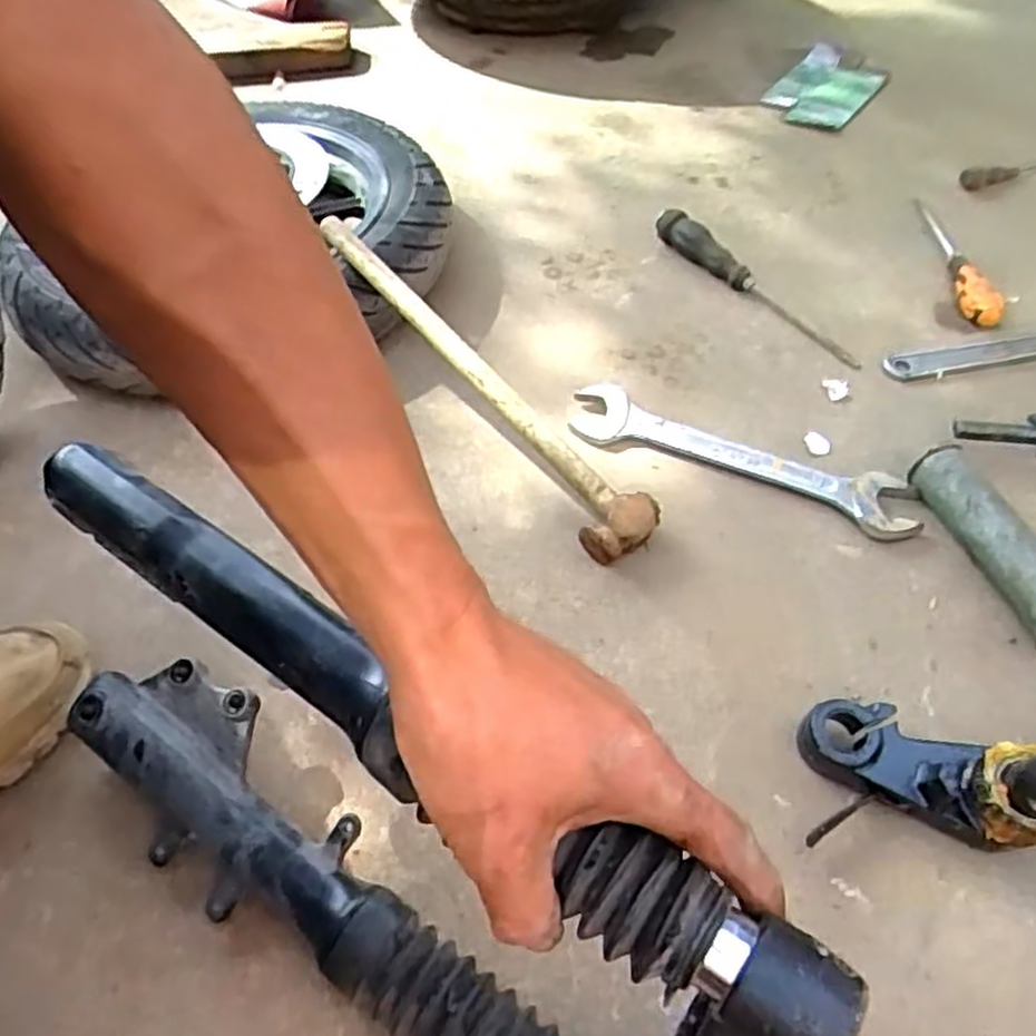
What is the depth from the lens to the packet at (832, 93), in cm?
100.2
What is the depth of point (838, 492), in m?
0.64
